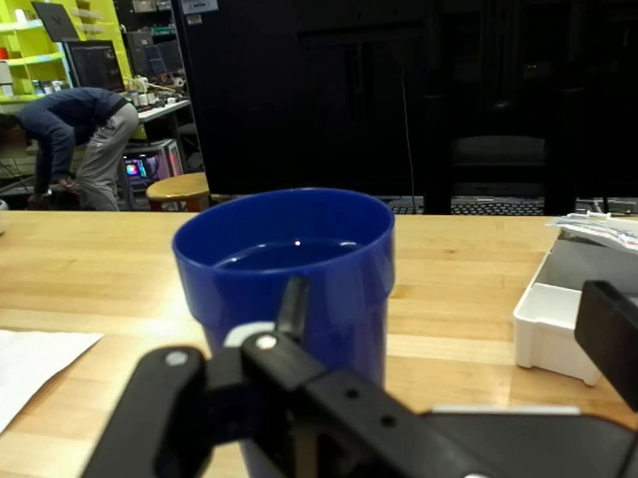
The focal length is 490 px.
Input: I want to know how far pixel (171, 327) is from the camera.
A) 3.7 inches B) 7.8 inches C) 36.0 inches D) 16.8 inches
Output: D
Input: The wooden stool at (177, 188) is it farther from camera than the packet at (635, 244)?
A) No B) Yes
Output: B
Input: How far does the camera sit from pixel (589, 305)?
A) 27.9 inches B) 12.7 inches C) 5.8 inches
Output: C
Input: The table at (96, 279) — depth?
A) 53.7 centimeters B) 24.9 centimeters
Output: A
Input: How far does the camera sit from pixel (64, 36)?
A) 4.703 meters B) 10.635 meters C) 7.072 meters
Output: A
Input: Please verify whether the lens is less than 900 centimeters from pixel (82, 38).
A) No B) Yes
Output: B
